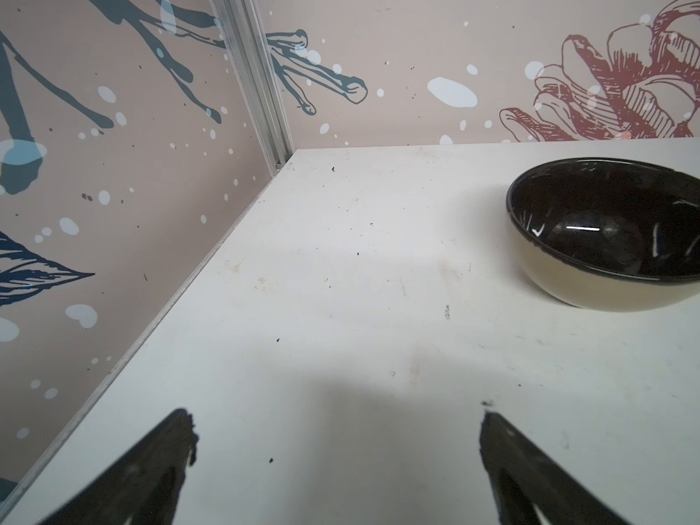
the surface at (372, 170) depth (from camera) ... 38 cm.
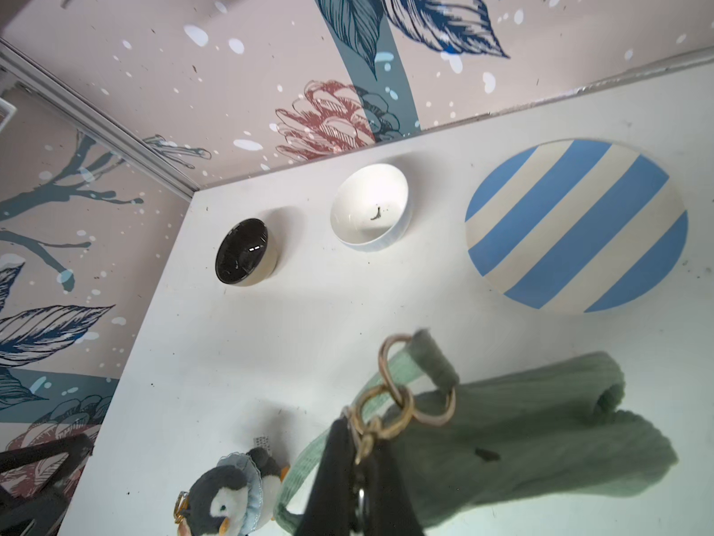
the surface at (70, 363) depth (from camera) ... 61 cm.
